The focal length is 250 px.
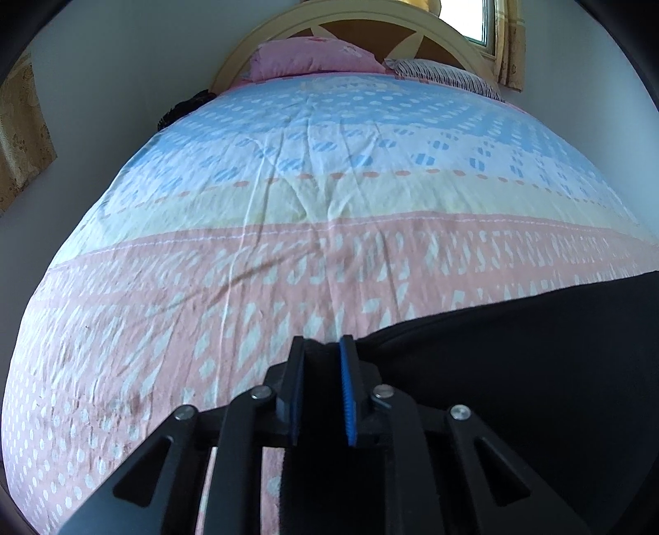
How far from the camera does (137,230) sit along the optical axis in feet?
0.636

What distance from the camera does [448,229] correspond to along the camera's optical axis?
17.3 centimetres

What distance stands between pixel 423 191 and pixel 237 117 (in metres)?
0.431

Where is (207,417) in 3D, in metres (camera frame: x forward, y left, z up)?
(0.065, 0.036, -0.043)

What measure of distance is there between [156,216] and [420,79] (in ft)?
4.112

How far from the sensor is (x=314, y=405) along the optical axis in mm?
97

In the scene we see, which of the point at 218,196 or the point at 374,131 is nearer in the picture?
the point at 218,196

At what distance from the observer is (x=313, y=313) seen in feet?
0.448

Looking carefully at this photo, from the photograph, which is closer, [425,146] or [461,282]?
[461,282]

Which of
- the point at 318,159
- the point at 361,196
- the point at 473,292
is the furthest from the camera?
the point at 318,159

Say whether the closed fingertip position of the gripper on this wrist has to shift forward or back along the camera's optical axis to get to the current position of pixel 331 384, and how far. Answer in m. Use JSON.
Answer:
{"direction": "back", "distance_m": 0.029}

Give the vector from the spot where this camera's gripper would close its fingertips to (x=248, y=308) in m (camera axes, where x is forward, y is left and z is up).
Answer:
(0.009, 0.042, 0.019)

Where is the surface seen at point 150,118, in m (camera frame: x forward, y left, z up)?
(1.173, 1.197, 1.140)

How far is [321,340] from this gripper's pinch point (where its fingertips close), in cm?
0.6

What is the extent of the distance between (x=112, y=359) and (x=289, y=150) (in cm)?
27.6

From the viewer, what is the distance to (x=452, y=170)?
0.229 metres

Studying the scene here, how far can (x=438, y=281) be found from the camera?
14.6 cm

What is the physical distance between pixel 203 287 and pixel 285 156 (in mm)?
186

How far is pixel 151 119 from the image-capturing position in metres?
1.185

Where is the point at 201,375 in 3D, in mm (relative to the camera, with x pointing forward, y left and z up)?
(114, 63, -49)

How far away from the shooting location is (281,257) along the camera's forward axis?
0.162 metres

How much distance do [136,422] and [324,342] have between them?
117mm

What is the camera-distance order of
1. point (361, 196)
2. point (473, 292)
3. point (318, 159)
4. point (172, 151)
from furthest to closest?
point (172, 151) → point (318, 159) → point (361, 196) → point (473, 292)

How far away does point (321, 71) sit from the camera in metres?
0.817

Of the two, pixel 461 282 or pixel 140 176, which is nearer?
pixel 461 282

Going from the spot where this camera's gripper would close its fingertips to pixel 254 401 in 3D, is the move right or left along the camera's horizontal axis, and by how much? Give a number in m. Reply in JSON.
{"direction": "left", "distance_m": 0.020}

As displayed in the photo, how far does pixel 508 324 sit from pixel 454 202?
4.89 inches
